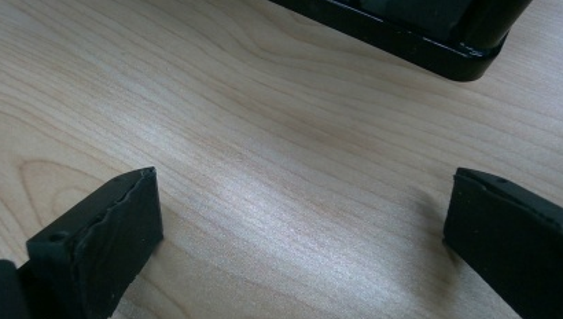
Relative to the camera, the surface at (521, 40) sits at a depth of 13.7 centimeters.
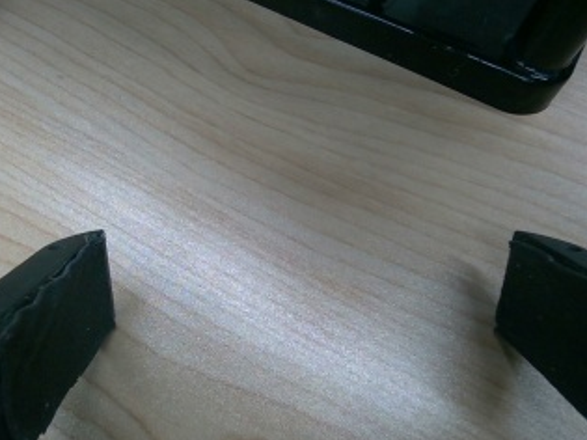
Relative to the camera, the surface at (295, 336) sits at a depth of 9.5 centimeters.
